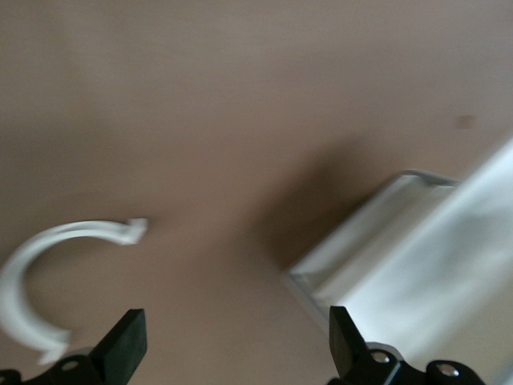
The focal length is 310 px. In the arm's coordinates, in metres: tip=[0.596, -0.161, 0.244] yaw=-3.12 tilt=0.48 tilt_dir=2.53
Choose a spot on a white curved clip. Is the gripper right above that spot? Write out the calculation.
White curved clip: at (23, 258)
Where the gripper would land: (169, 180)
Offset right in the image ≈ -0.166 m
Offset up in the image ≈ -0.065 m
Image right, in the arm's axes = (cos(yaw), sin(yaw)) = (cos(-3.12), sin(-3.12)) = (-1.000, -0.022)
Image up, in the arm's axes = (-sin(yaw), cos(yaw)) = (0.022, -1.000)
Move = offset right × image right + offset up × image up = -0.166 × (-1.000, -0.022) + (-0.065) × (0.022, -1.000) = (0.165, 0.069) m
Target = tip + move = (0.596, -0.161) + (0.165, 0.069) = (0.761, -0.092) m
Length of the move = √(0.165² + 0.069²) = 0.179 m
Lined up (within 0.02 m)? 0.179 ≥ 0.02, so no
